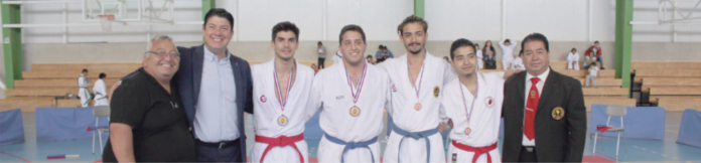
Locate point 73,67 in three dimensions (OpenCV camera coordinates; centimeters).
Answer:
(-1277, -63, 1609)

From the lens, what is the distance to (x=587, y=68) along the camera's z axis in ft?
51.4

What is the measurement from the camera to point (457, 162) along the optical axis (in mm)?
3074

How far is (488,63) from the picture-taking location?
50.0ft

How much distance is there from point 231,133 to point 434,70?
6.21 ft

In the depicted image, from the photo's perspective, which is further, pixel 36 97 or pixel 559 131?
pixel 36 97

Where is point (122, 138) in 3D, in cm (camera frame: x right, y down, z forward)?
(-140, 35, 215)

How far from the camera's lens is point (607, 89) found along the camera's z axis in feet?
47.9

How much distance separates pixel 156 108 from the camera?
2.33 metres

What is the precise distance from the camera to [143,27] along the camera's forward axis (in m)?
16.1

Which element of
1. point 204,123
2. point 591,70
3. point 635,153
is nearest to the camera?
point 204,123

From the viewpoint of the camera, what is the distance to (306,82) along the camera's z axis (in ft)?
10.2

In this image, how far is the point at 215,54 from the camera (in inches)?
117

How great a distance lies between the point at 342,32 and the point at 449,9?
13852mm

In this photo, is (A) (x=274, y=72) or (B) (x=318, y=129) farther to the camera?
(B) (x=318, y=129)

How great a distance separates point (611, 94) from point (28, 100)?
24.3 metres

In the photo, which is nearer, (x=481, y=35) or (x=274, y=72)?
(x=274, y=72)

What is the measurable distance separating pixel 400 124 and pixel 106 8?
1716 centimetres

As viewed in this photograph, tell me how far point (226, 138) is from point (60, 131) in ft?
24.6

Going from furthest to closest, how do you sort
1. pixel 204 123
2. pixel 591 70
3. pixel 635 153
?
1. pixel 591 70
2. pixel 635 153
3. pixel 204 123

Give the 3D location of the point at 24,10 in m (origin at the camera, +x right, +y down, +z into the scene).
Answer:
(-14.88, -3.24, 15.97)

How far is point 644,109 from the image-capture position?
7820 mm

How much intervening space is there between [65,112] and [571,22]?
61.9 ft
